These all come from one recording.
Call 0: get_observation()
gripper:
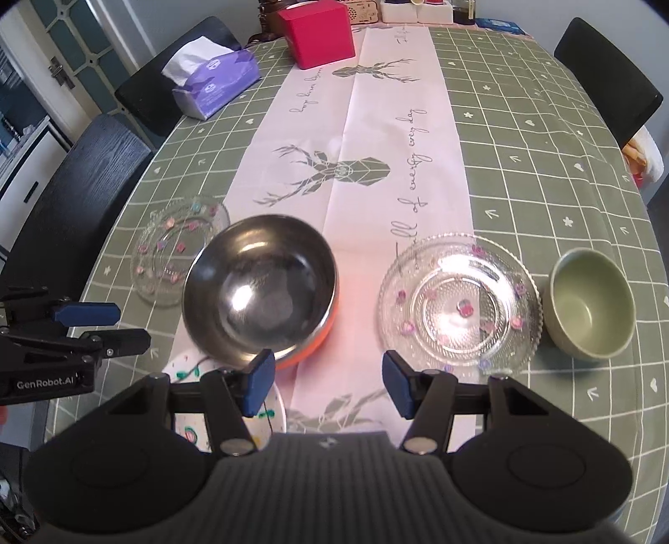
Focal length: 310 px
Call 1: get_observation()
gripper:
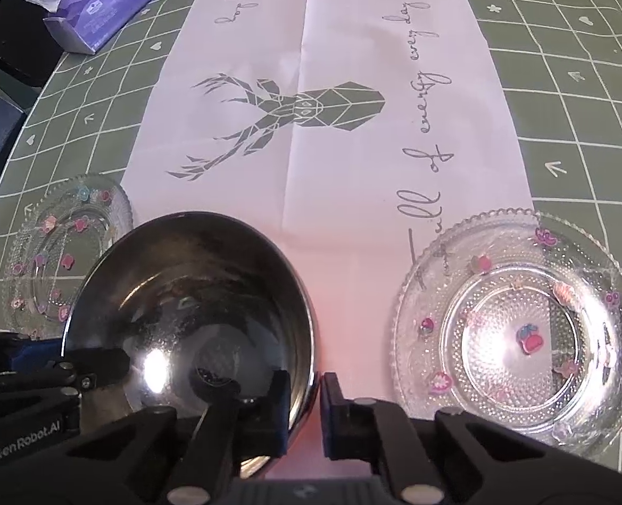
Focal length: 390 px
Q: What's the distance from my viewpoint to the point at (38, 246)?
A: around 296 mm
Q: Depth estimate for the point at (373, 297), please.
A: around 220 mm
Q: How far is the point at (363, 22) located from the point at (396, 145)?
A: around 149 mm
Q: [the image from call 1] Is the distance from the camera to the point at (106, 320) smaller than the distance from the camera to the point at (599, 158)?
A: yes
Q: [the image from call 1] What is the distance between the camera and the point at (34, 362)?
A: around 153 mm
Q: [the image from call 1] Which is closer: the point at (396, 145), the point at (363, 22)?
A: the point at (396, 145)
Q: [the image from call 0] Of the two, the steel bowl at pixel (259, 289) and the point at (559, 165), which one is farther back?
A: the point at (559, 165)
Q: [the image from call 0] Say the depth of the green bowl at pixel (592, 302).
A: around 229 mm
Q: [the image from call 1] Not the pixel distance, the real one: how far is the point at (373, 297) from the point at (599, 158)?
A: around 194 mm
